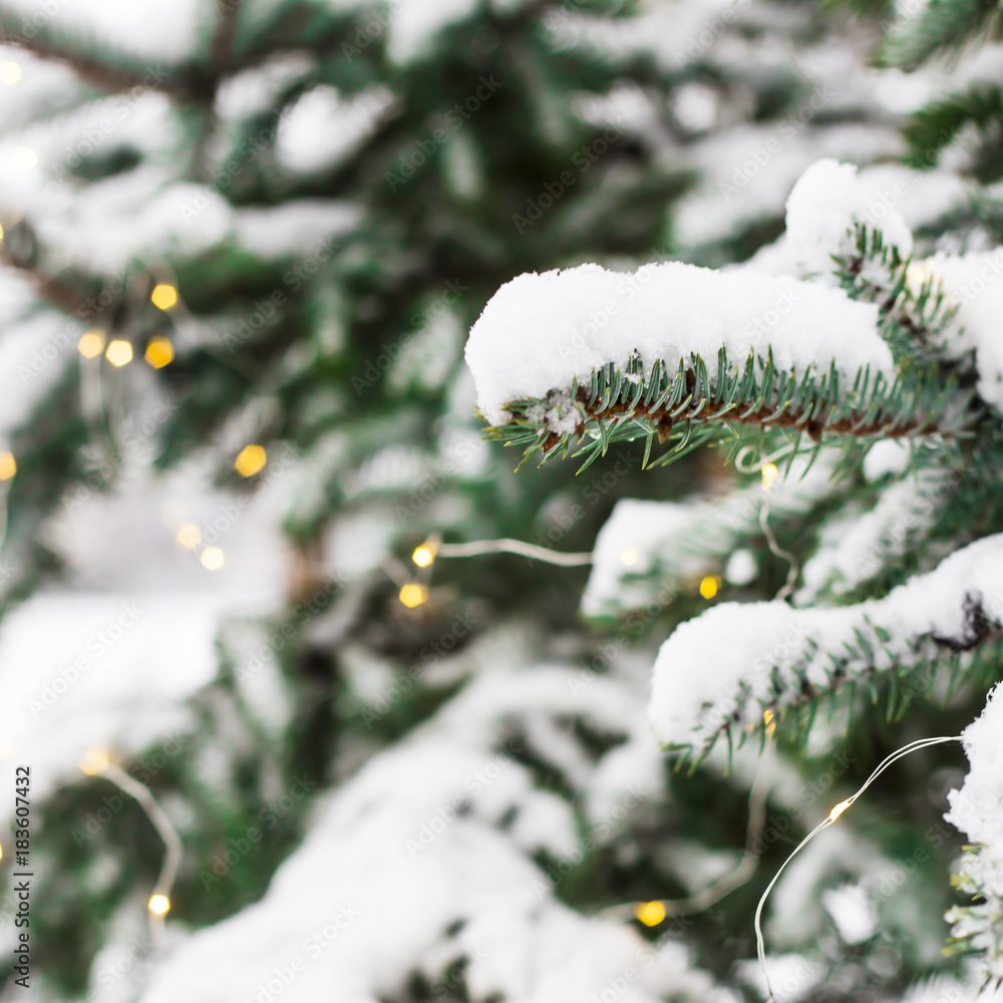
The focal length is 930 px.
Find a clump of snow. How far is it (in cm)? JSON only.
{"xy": [659, 328], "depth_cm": 29.6}
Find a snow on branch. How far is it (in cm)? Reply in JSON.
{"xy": [687, 362], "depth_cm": 29.6}
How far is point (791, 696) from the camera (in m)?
0.33
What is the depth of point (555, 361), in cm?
28.0
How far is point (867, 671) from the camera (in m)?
0.33
